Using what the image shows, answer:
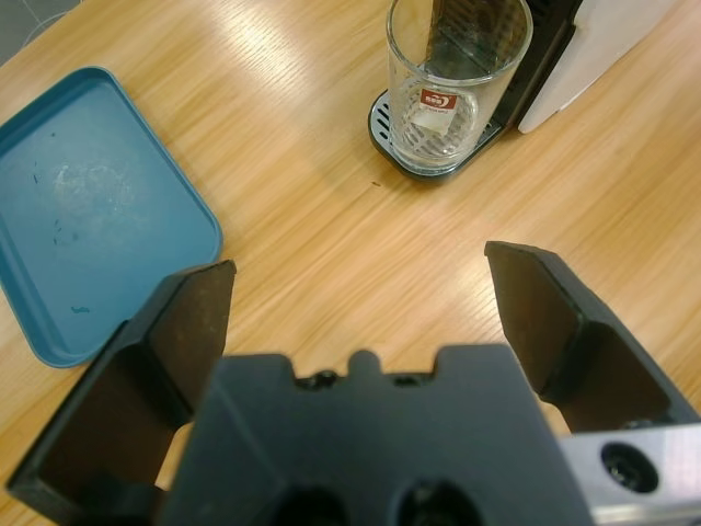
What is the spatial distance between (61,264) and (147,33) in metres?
0.233

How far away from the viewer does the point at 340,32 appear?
11.56 inches

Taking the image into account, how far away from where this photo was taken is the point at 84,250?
0.266 meters

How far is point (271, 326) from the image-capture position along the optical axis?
9.77 inches

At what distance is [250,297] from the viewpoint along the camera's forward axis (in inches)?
9.96

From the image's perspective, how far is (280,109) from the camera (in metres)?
0.282

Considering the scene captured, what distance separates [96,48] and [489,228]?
40.6cm

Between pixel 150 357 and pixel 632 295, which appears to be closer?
pixel 150 357

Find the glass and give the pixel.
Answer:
(454, 81)

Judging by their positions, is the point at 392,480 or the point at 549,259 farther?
the point at 549,259

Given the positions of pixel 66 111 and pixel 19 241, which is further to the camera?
pixel 66 111

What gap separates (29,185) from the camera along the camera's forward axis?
280 millimetres

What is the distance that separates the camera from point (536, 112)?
23.0cm

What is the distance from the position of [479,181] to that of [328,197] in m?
0.122

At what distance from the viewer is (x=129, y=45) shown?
30.5 cm

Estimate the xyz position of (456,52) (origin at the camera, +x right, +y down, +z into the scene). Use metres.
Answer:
(0.067, -0.159, 0.222)

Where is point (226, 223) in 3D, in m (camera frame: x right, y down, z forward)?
(-0.108, -0.050, 0.266)

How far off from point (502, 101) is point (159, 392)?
0.846 ft
